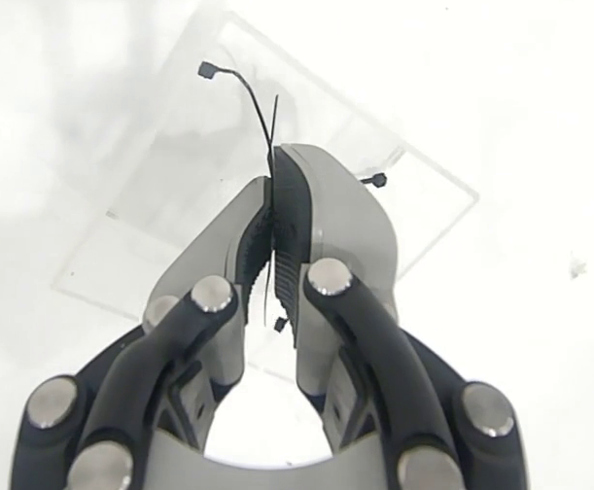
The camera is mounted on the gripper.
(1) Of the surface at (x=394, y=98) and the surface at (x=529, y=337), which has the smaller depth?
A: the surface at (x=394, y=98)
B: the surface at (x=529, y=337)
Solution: A
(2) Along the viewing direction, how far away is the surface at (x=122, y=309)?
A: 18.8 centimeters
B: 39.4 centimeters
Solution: A
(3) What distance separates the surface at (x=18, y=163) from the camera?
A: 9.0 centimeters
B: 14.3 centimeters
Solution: B
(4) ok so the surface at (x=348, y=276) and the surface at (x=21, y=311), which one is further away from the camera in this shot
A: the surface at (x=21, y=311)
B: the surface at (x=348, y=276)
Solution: A
